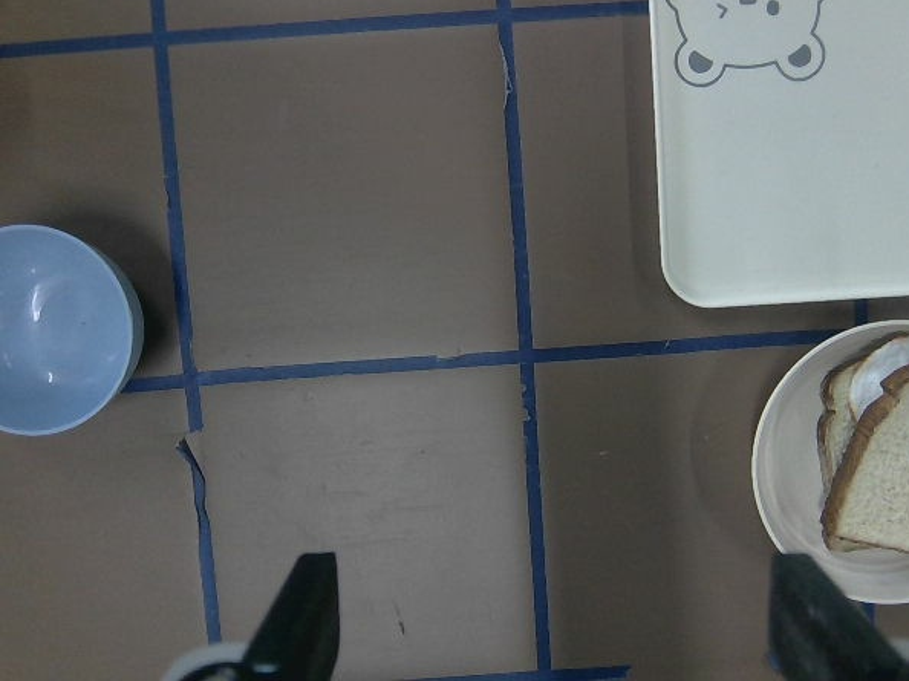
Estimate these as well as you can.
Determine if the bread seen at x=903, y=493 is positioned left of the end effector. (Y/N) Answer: N
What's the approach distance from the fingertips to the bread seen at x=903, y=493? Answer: About 31.2 cm.
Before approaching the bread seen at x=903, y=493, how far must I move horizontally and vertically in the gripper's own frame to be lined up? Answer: 26.3 cm to the right, 9.8 cm down.
